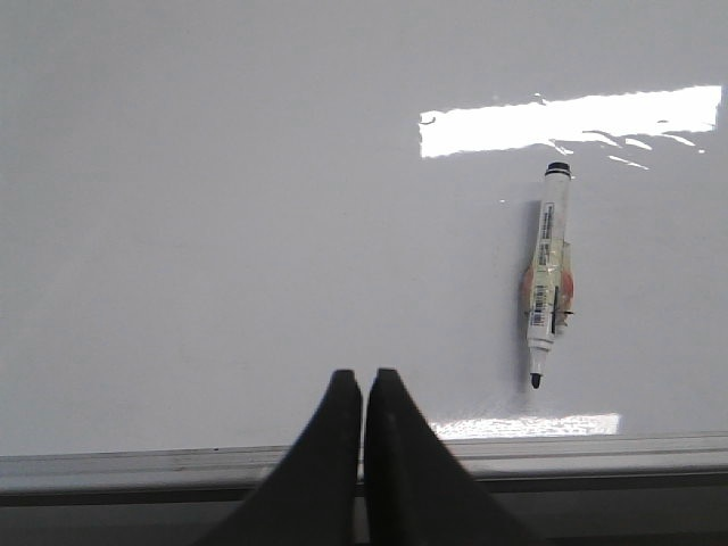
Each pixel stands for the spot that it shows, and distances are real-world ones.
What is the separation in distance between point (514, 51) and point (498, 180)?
103mm

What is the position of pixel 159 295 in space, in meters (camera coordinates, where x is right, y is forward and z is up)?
(-0.126, 0.346, -0.028)

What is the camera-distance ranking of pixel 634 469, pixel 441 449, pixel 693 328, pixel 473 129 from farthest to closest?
pixel 473 129 → pixel 693 328 → pixel 634 469 → pixel 441 449

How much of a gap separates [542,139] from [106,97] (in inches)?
11.92

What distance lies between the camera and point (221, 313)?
342 millimetres

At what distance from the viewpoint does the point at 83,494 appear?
1.007 feet

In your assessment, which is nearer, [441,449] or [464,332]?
[441,449]

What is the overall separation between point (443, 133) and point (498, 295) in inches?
4.63

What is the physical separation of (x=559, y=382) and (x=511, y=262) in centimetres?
7.6

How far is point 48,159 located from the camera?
0.380 metres

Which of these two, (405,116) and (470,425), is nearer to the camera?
(470,425)

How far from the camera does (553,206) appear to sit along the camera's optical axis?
1.104ft

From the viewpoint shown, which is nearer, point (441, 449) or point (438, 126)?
point (441, 449)

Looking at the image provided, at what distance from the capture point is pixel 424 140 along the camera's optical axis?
1.252 feet

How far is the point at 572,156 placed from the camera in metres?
0.376

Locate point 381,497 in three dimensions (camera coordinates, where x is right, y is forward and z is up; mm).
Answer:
(2, 82, -36)

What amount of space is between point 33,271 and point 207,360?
12.7 cm

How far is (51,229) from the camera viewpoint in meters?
0.363

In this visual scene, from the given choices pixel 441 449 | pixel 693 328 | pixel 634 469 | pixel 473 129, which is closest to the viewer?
pixel 441 449

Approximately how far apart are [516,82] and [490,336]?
18.2 cm

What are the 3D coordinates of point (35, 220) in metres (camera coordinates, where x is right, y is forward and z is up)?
(-0.212, 0.365, 0.019)

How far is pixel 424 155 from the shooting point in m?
0.378

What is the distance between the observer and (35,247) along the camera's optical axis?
1.176ft
